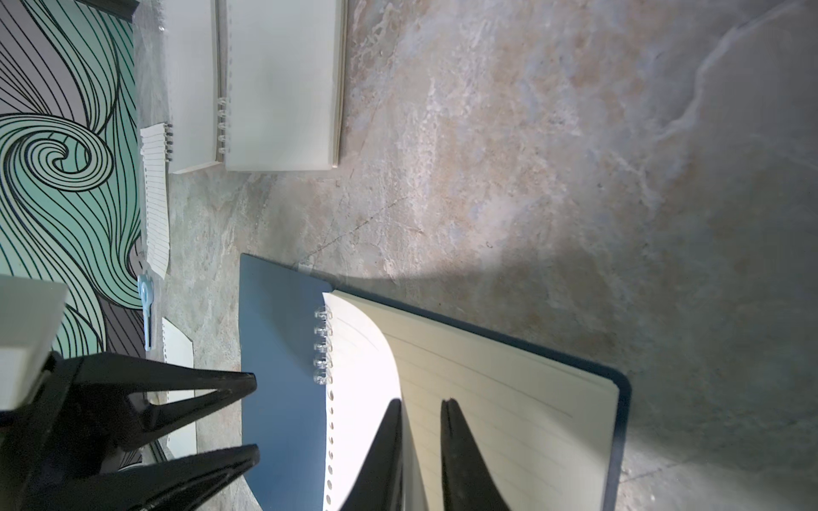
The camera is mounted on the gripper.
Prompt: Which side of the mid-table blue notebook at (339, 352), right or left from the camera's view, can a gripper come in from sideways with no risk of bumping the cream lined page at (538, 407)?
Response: Left.

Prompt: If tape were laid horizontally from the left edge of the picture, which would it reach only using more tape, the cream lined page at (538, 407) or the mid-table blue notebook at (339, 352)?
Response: The cream lined page.

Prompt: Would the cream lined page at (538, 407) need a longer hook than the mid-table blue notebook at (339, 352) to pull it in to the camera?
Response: No.

